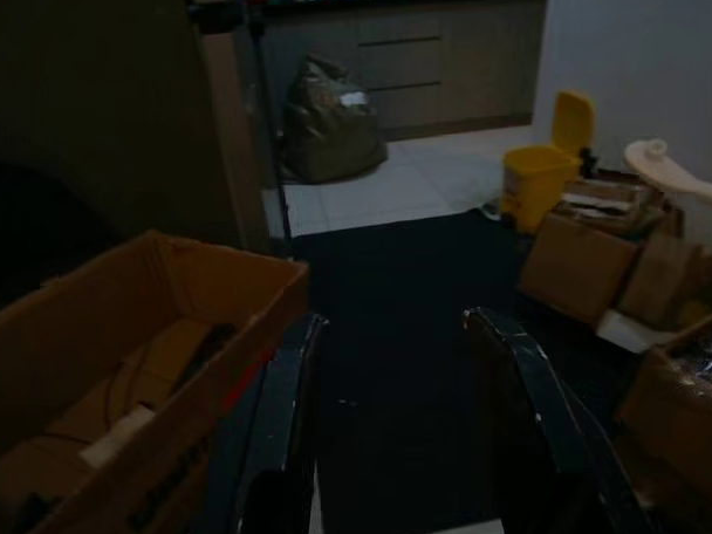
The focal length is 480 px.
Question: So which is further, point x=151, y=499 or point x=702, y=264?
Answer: point x=702, y=264

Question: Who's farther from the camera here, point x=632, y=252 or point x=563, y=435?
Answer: point x=632, y=252

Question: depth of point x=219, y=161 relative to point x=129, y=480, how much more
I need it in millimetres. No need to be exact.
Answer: 407 millimetres

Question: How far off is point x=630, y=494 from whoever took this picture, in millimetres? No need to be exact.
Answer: 64 millimetres

